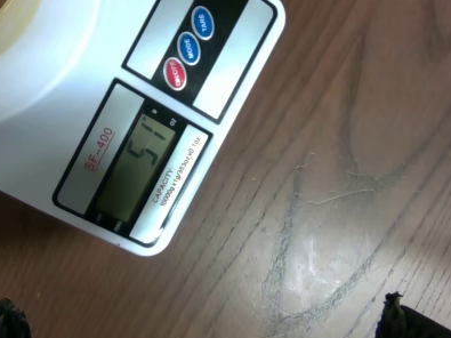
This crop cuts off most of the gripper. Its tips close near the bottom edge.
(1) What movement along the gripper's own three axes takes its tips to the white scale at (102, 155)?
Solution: That's 49 mm to the left, 10 mm up and 100 mm forward.
